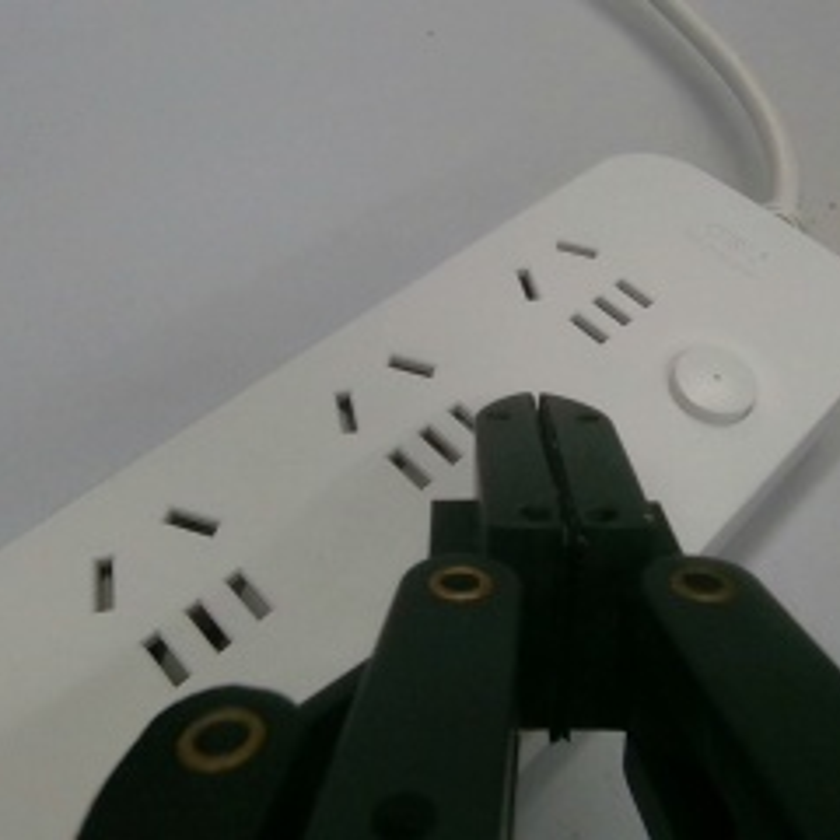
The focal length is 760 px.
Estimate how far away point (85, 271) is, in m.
0.172
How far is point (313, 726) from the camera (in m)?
0.062
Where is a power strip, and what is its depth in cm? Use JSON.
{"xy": [645, 302], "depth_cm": 13.7}
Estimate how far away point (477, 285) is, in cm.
13.6
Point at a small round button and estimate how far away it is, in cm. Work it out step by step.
Pixel: (712, 383)
Opposite edges: (673, 385), (754, 385)
Size in the image = 754 - 673 = 81 px
Physical size ≈ 1.4 cm
Distance = focal length · physical size / size in the image = 760 · 1.4 / 81 = 13.1 cm
